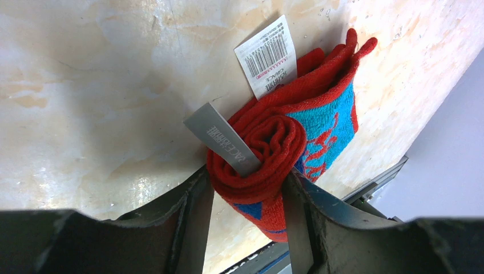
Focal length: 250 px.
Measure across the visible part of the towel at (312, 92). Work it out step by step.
True span ≈ 13.2 cm
Endpoints: (237, 211), (353, 29)
Span in the image = √((353 − 237)² + (211 − 29)²) = 216 px
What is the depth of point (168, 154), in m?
0.125
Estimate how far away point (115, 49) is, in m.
0.083
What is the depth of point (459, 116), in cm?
58.6
